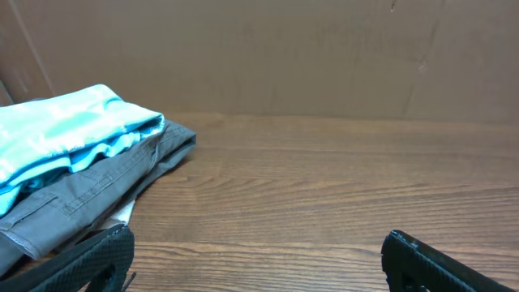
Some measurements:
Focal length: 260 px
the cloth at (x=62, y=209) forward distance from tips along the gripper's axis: 125 mm
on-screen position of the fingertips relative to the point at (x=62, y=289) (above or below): above
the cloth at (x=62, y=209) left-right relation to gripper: left
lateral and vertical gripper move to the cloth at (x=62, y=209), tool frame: 189 mm to the left, then 90 mm down
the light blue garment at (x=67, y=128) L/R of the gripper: left
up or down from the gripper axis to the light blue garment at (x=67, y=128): down
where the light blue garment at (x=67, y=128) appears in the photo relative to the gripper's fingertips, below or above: above
